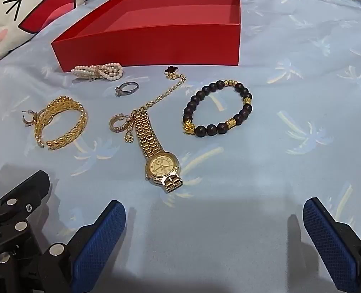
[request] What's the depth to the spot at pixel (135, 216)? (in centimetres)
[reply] around 13.3 cm
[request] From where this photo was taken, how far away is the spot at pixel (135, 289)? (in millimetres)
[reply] around 104 mm
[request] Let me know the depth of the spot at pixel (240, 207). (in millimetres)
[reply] around 127 mm
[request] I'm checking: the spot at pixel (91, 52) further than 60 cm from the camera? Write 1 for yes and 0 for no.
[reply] 0
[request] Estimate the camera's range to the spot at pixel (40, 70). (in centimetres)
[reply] around 29.8 cm
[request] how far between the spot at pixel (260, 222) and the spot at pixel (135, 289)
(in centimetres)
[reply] around 8.3 cm
